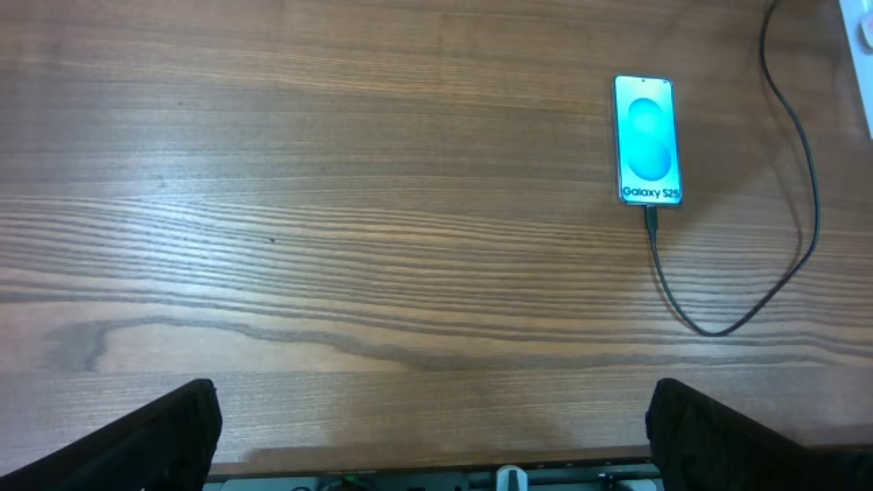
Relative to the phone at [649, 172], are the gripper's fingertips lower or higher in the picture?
In the picture, the gripper's fingertips appear lower than the phone at [649, 172].
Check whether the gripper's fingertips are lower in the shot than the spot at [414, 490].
No.
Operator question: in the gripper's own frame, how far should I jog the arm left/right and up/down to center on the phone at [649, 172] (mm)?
In gripper coordinates, pointing the fingers straight at the phone at [649, 172] calls for a shift of 224 mm to the right and 62 mm down.
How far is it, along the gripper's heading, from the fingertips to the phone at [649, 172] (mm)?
Roughly 383 mm ahead of the tips.
